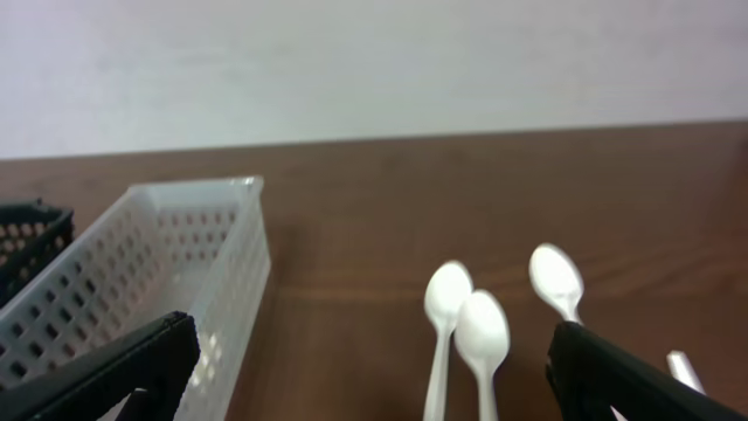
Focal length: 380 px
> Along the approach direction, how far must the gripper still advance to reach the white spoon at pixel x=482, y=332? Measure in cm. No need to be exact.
Approximately 14 cm.
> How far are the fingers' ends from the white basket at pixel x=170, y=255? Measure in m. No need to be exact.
0.33 m in a straight line.
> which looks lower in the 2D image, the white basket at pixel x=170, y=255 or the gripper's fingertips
The gripper's fingertips are lower in the 2D image.
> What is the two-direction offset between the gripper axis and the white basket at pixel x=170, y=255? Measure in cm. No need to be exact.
Shift 19 cm to the left and 12 cm down.
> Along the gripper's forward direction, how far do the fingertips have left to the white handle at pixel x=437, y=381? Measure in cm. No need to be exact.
About 11 cm, forward only.
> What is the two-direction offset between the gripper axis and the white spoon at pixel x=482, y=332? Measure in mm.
To line the gripper up with the white spoon at pixel x=482, y=332 in its own frame, it should move 80 mm to the right and 124 mm down.
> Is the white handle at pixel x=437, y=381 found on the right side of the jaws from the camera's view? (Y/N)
Y.
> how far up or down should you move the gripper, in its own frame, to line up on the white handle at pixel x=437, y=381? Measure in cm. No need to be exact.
The up/down offset of the white handle at pixel x=437, y=381 from the tool axis, in gripper coordinates, is 14 cm down.
